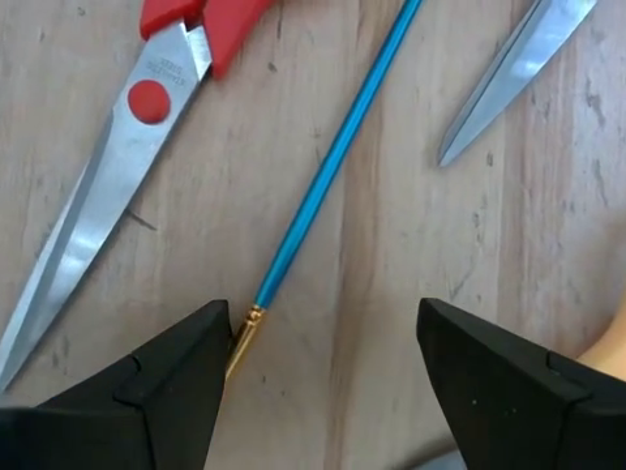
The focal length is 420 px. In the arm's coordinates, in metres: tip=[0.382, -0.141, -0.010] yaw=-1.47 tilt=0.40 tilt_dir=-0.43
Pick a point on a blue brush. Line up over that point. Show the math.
Blue brush: pixel (318, 189)
Going straight down, the gripper lands at: (321, 312)
Error right in the image ≈ -0.003 m
Error up in the image ≈ 0.031 m
Image right, in the arm's axes = (cos(yaw), sin(yaw)) = (cos(-1.47), sin(-1.47)) = (0.101, -0.995)
Image up, in the arm's axes = (-sin(yaw), cos(yaw)) = (0.995, 0.101)
Move = error right * image right + error up * image up = -0.003 * (0.101, -0.995) + 0.031 * (0.995, 0.101) = (0.031, 0.006) m
Goal = tip + move = (0.382, -0.141) + (0.031, 0.006) = (0.413, -0.135) m
Length of the move = sqrt(0.031^2 + 0.006^2) = 0.032 m
Lined up before moving (within 0.02 m)? 0.032 >= 0.02, so no
